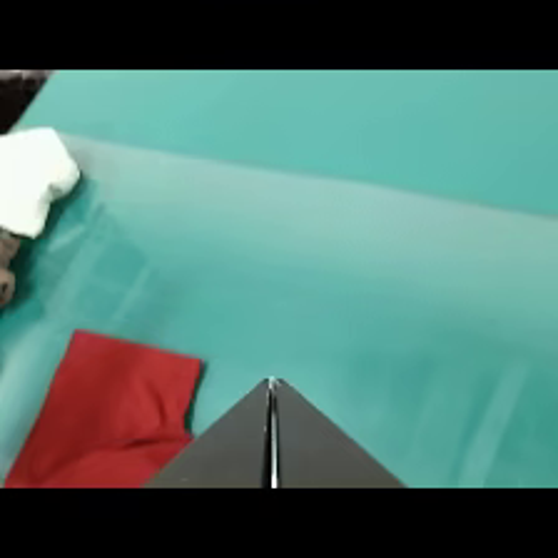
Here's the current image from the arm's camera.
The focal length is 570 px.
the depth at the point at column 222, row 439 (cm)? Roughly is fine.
roughly 12 cm

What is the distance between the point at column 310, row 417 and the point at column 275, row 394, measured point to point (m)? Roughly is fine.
roughly 0.02 m

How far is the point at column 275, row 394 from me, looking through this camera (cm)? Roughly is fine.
roughly 15 cm

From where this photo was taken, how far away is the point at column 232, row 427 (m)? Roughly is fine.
roughly 0.13 m

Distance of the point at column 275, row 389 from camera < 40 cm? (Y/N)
Y

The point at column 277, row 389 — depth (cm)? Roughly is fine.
roughly 16 cm

